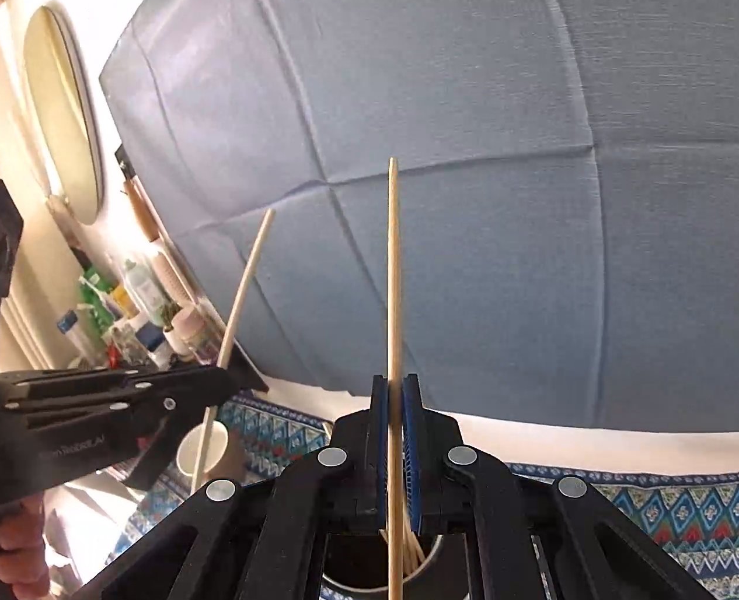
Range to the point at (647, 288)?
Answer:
about 19.9 centimetres
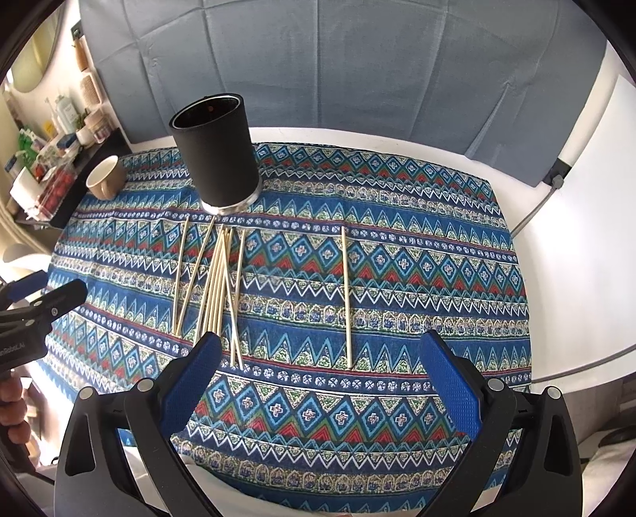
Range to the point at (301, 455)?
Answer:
about 21.3 centimetres
